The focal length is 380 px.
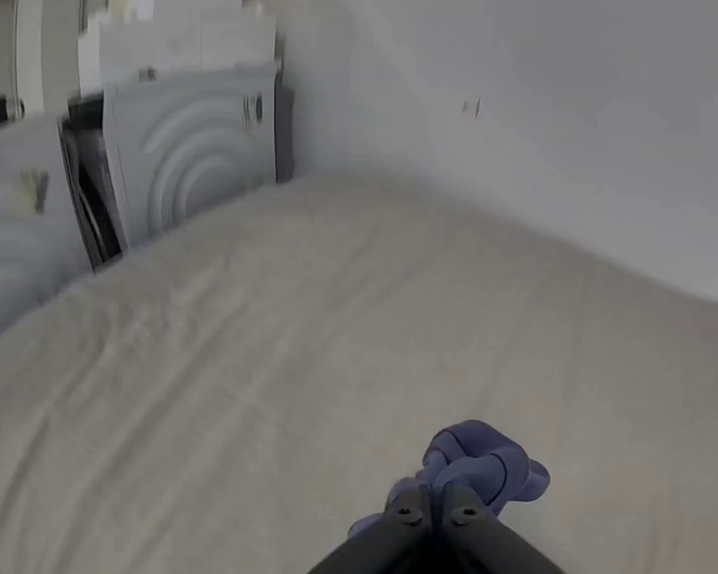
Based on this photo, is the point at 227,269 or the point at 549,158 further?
the point at 549,158

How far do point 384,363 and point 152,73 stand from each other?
883mm

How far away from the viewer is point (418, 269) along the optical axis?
0.68 m

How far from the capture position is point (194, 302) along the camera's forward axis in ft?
1.89

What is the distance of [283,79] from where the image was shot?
1.18 m

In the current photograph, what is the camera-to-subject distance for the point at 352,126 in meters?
1.12

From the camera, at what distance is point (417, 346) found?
0.50 m

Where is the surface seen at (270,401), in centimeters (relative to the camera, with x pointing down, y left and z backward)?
(13.0, 10.6, -42.0)

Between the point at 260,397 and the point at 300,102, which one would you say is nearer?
the point at 260,397

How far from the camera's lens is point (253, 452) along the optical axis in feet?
1.19

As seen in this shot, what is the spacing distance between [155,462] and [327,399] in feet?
0.69

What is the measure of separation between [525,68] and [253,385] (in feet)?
2.92

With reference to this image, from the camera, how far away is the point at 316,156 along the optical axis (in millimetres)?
1246

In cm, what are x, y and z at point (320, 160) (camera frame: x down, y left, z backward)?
(-42.7, 14.2, -124.6)

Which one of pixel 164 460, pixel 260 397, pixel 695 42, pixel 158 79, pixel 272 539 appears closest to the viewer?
pixel 272 539

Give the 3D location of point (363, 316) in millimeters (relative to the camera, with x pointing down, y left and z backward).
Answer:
(43, -7, -555)

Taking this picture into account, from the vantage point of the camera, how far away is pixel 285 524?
30.1 centimetres

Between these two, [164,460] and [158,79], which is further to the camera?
[158,79]

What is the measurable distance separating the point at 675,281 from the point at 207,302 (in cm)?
105.6

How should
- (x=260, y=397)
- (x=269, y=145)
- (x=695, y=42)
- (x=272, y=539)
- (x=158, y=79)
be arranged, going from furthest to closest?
(x=269, y=145)
(x=158, y=79)
(x=695, y=42)
(x=260, y=397)
(x=272, y=539)

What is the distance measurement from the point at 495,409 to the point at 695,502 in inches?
11.21

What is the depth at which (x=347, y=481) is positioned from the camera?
1.108ft

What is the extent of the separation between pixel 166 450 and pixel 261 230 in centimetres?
52.3
